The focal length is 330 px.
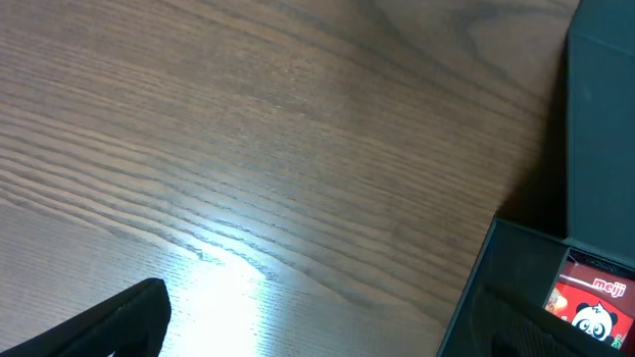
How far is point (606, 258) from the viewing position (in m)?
0.206

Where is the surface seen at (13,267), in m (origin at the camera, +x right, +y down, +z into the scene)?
(-0.259, 0.076, 0.280)

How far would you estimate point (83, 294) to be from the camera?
28.4 centimetres

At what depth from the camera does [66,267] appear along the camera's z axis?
0.281m

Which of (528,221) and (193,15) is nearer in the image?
(193,15)

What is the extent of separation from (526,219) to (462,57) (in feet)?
0.491

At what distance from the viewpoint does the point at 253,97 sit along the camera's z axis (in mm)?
272

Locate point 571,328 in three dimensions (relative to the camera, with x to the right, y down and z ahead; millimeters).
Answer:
(51, 30, 65)

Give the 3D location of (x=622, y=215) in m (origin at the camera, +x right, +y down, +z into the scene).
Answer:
(0.201, 0.025, 0.216)

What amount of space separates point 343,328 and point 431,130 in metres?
0.189

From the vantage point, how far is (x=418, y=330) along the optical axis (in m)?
0.293

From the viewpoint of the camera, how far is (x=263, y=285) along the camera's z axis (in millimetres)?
286

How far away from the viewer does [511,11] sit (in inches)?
10.63

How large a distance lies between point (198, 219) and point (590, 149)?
0.992 ft

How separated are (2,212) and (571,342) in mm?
379

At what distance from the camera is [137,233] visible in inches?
11.02

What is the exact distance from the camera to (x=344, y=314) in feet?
0.952

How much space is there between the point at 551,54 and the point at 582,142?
8.9cm

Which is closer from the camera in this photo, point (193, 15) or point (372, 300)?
point (193, 15)

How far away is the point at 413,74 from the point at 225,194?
186mm
